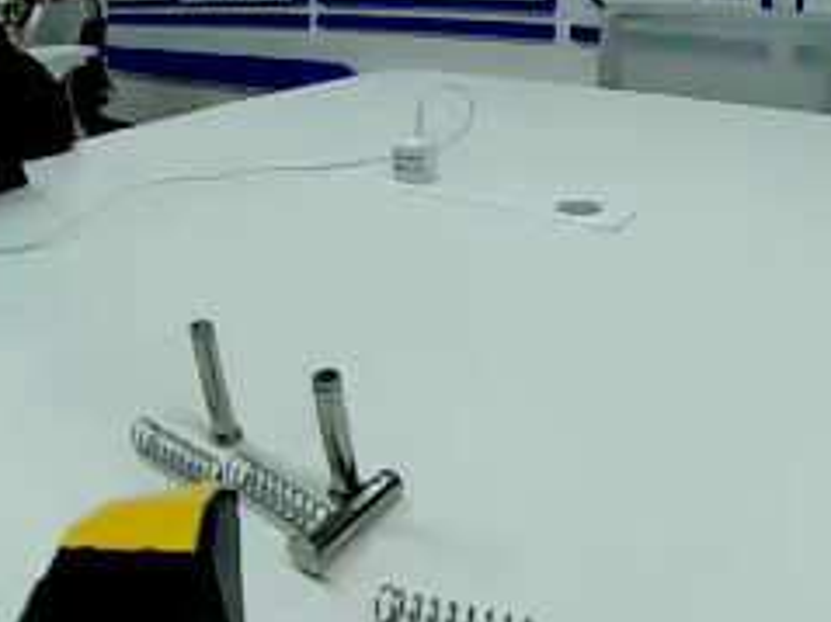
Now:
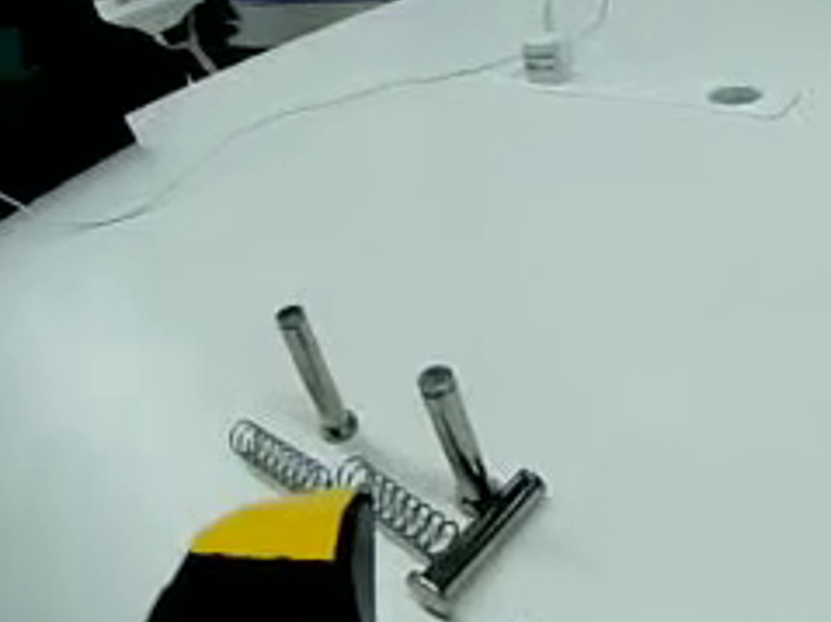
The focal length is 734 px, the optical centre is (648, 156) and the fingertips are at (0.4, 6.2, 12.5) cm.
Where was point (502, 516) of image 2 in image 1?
[365, 504]
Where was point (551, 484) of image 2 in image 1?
[407, 484]
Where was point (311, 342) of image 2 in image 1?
[214, 354]
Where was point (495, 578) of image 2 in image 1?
[359, 551]
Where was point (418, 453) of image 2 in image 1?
[296, 452]
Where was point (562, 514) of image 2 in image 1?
[417, 509]
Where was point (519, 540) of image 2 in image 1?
[380, 524]
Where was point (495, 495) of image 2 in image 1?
[360, 487]
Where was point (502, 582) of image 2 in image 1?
[366, 554]
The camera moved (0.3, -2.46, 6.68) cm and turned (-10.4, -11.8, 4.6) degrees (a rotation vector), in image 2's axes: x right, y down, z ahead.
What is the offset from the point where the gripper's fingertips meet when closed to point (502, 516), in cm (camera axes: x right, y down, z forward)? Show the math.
Match in image 1: (365, 504)
Lens distortion: too large to triangulate
Depth: about 21.0 cm
Right of the camera: about -4.6 cm
Down from the camera: about 11.4 cm
Offset = (right, down, depth) - fingertips = (-4.6, 11.4, 21.0) - (0.4, 6.2, 12.5) = (-5.0, 5.2, 8.5) cm
Between the fingers? no
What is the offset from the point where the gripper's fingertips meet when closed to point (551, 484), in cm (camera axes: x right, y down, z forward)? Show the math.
Match in image 1: (407, 484)
Lens distortion: too large to triangulate
Depth: about 23.4 cm
Right of the camera: about -3.4 cm
Down from the camera: about 11.3 cm
Offset = (right, down, depth) - fingertips = (-3.4, 11.3, 23.4) - (0.4, 6.2, 12.5) = (-3.8, 5.1, 10.9) cm
Between the fingers? no
